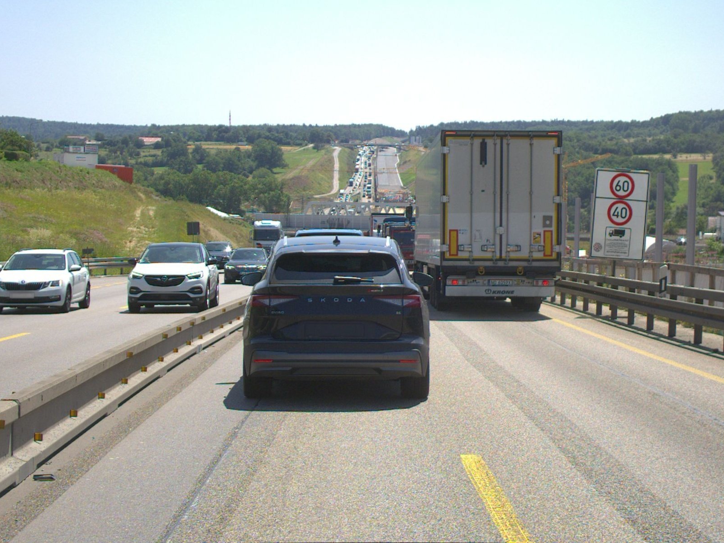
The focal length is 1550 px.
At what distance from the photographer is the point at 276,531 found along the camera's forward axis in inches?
327

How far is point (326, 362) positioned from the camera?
551 inches

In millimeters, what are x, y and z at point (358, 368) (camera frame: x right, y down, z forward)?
(-36, 864, 13916)

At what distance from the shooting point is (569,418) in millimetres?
13820

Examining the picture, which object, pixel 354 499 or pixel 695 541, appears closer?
pixel 695 541

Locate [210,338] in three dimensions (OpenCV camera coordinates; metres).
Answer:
(-2.19, 0.96, 22.45)

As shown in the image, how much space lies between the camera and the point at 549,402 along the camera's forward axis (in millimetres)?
15149

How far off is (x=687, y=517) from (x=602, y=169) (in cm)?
2610

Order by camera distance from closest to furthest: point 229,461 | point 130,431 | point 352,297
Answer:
point 229,461 < point 130,431 < point 352,297

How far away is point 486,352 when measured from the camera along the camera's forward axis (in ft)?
72.6

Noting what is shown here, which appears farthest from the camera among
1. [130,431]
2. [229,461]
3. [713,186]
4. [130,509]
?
[713,186]

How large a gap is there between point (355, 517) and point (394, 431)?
12.8 ft

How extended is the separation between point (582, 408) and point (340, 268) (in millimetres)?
2668

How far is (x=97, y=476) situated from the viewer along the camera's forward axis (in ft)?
33.3

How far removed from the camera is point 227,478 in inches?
395

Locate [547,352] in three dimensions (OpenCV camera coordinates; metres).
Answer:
(2.65, 1.16, 22.15)

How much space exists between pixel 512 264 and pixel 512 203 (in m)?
1.27

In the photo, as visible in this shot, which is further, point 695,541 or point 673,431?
point 673,431

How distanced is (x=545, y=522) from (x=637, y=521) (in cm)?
54

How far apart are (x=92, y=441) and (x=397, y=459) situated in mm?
2469

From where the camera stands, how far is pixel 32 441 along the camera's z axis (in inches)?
402

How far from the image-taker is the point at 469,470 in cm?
1061

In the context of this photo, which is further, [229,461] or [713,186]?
[713,186]
